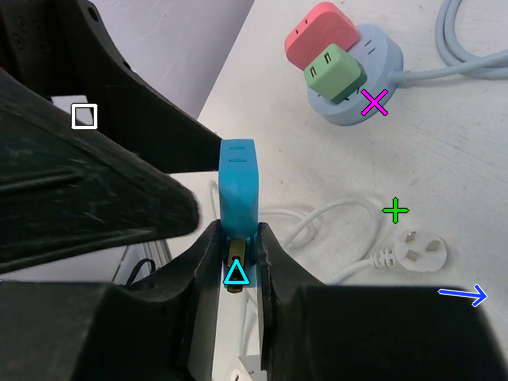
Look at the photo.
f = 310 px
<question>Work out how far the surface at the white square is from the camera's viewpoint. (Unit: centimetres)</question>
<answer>62.6 centimetres</answer>
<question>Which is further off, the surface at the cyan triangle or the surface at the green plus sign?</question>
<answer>The surface at the green plus sign</answer>
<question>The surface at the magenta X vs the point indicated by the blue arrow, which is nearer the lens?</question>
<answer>The point indicated by the blue arrow</answer>
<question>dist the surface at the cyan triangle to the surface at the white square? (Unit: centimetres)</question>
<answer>63.1 centimetres</answer>
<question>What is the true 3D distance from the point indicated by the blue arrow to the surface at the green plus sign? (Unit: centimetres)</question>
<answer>9.2 centimetres</answer>
